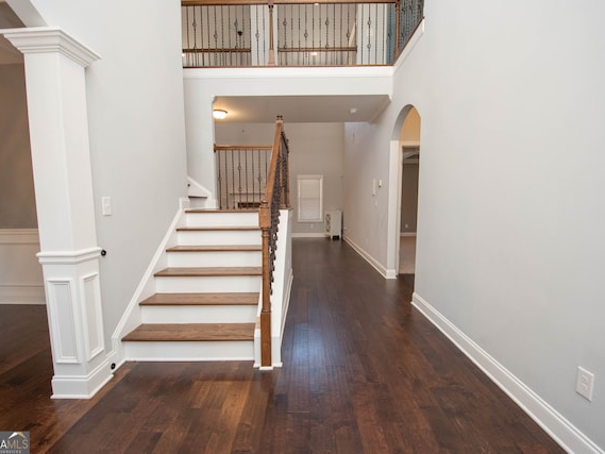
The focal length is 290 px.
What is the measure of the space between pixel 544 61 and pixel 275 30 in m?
6.24

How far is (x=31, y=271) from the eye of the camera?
3360 millimetres

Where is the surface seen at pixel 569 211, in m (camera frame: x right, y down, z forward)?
(1.25, -0.07, 1.35)

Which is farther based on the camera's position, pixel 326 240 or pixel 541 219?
pixel 326 240

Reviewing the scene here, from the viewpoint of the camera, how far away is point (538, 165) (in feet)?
5.01

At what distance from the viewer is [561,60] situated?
1.38 m

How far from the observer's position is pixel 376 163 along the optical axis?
487cm

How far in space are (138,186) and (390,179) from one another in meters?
3.15

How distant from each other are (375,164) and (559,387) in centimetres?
396

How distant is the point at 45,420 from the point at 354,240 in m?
5.92

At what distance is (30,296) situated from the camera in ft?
11.0

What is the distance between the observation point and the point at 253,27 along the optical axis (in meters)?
5.60

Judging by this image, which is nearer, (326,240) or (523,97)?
(523,97)

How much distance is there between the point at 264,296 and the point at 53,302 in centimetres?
123

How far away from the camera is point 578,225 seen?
1307mm

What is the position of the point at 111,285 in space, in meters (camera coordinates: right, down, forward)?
(-1.33, 0.41, 2.01)

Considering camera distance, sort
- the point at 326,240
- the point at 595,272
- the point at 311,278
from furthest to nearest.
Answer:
the point at 326,240
the point at 311,278
the point at 595,272

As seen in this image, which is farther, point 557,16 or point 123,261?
point 123,261

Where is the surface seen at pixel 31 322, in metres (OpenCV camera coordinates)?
(-2.65, 0.94, 2.83)

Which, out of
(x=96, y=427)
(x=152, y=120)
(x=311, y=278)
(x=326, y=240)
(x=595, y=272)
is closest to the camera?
(x=595, y=272)

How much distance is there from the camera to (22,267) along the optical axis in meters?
3.35

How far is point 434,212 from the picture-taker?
2756 millimetres

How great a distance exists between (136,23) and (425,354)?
3454mm
